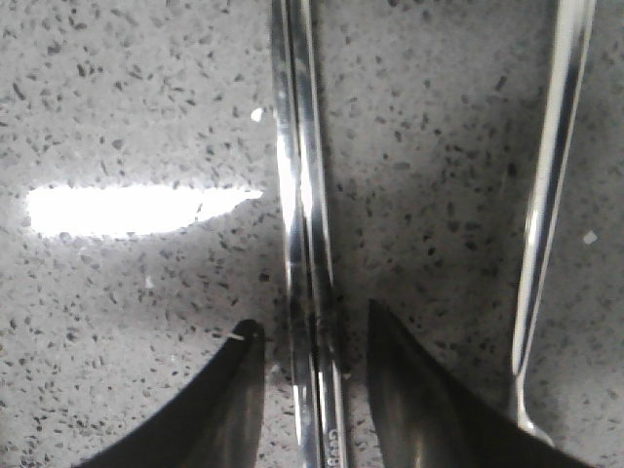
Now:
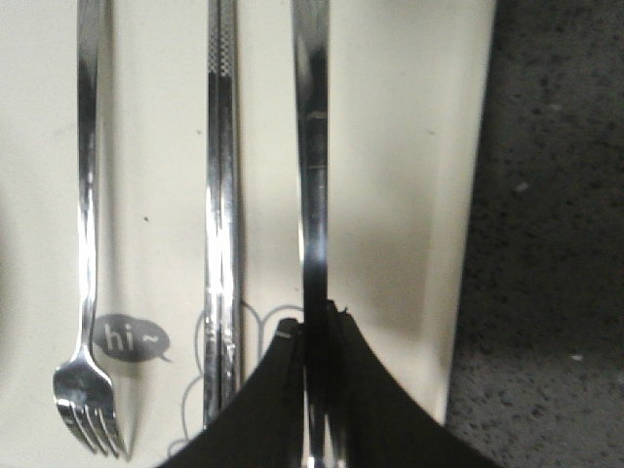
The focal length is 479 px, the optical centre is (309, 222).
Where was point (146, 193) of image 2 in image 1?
out of view
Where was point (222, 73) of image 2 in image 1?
out of view
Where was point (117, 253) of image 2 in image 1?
out of view
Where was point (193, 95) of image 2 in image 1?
out of view
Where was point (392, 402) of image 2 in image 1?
on the gripper
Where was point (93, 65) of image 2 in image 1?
out of view
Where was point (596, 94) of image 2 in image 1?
out of view
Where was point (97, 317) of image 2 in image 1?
out of view
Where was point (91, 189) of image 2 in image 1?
out of view
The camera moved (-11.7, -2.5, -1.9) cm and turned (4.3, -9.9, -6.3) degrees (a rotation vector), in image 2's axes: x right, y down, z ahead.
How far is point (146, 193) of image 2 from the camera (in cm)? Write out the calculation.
Same point in image 1: out of view, so can't triangulate
Estimated depth: about 16.8 cm
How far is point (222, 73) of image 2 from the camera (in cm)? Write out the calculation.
Same point in image 1: out of view, so can't triangulate
Estimated depth: about 15.4 cm
